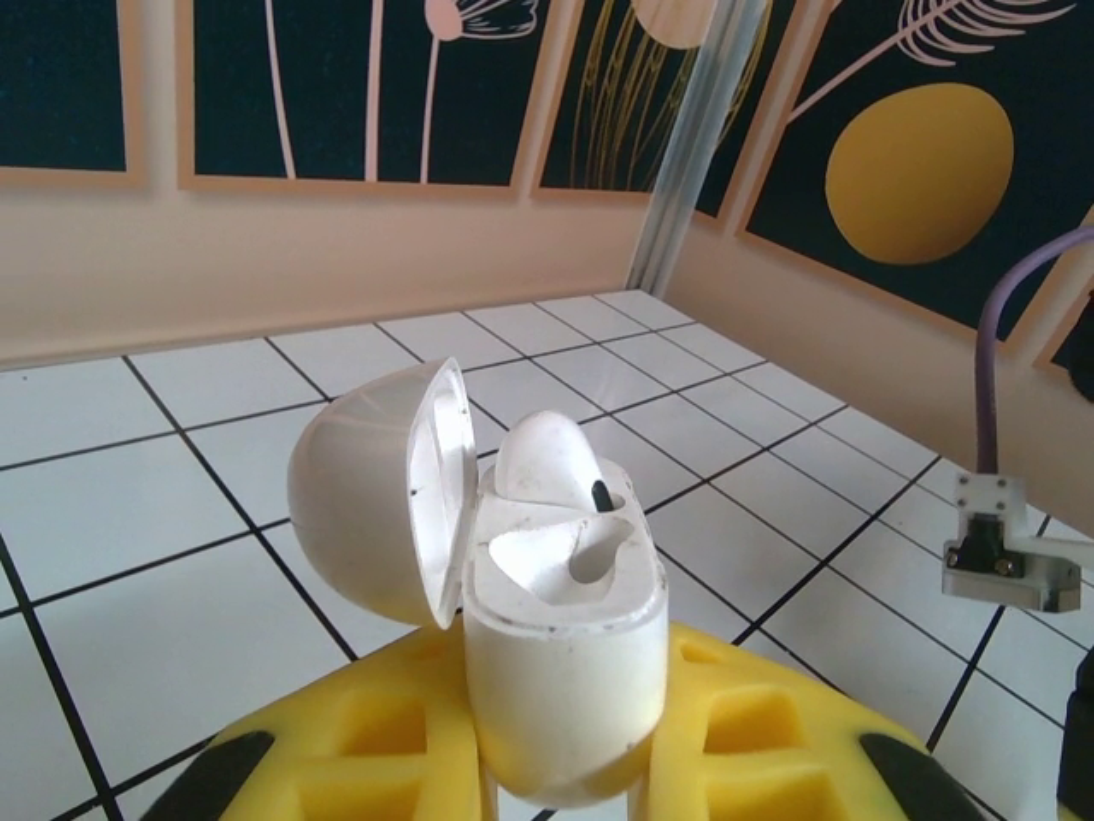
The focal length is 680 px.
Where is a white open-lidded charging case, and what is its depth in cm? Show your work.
Pixel: (556, 577)
Opposite edges: (357, 389), (650, 731)
Size in pixels = √((650 − 357)² + (731 − 389)²) = 450 px
Actual size ≈ 4.5 cm
Distance from the camera = focal length × actual size / size in pixels = 680 × 4.5 / 450 = 6.8 cm
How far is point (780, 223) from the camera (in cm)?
79.9
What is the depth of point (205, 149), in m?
0.47
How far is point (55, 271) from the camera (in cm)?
44.6
